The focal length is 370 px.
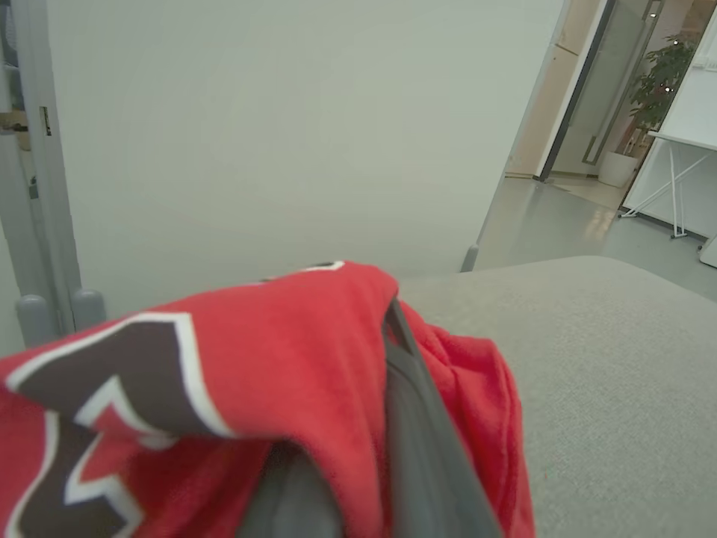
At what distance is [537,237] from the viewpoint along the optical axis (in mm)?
2297

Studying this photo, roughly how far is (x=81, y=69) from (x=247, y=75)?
0.669 feet

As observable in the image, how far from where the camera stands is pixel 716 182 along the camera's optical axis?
2.700 metres

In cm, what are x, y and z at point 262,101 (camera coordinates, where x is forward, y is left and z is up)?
(55.2, 14.6, 25.4)

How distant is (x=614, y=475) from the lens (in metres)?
0.282

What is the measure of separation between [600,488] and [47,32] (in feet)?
2.274

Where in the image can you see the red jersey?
(294, 359)

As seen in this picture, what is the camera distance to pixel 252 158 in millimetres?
586

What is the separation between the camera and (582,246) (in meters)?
2.324

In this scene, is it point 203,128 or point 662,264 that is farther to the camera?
point 662,264

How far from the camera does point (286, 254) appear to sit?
2.326ft

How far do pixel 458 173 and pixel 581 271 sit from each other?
34.8 centimetres

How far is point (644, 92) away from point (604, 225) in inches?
87.73

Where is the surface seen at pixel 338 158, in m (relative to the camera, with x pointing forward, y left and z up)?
(0.672, 0.037, 0.202)

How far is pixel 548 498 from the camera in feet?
0.835

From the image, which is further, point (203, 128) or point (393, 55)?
point (393, 55)

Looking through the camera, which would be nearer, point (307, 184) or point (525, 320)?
point (525, 320)

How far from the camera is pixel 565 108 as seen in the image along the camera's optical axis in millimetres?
3595
